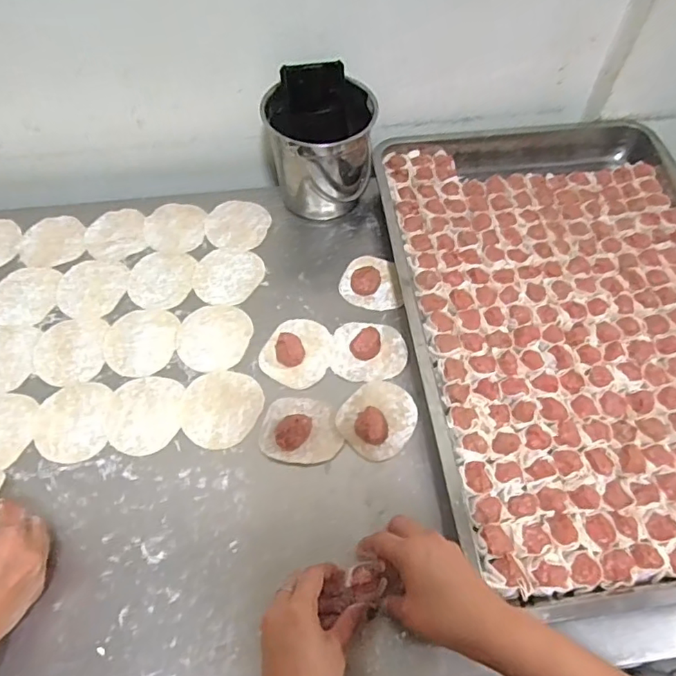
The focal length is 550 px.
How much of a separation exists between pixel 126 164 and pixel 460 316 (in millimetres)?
504

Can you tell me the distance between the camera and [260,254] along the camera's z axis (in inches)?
26.98

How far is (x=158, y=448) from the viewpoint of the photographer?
0.55 metres

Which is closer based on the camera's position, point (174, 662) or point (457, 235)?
point (174, 662)

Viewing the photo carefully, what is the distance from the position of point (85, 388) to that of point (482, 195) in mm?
525

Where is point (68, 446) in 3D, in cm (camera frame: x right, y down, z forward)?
(-26.9, 10.9, 54.6)

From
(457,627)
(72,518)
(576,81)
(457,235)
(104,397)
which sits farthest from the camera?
(576,81)

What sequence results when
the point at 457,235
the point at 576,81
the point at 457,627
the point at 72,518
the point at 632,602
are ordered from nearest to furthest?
1. the point at 457,627
2. the point at 632,602
3. the point at 72,518
4. the point at 457,235
5. the point at 576,81

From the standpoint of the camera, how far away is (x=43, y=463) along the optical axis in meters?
0.54

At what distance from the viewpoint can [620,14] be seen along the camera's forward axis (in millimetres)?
659

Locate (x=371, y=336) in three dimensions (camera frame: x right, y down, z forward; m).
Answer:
(0.037, -0.002, 0.602)

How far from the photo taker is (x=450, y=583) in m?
0.39

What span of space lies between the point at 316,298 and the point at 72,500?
0.33 m

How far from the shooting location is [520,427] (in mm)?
534

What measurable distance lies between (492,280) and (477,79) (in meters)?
0.29

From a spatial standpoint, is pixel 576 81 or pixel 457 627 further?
pixel 576 81

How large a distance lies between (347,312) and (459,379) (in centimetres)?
15.7

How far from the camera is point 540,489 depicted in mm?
501

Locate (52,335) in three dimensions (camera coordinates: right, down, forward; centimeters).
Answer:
(-32.2, -0.3, 61.6)

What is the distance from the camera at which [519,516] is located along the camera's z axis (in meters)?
0.49

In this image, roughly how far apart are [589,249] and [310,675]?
1.766 feet

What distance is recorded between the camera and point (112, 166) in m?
0.76

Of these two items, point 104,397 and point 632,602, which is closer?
point 632,602
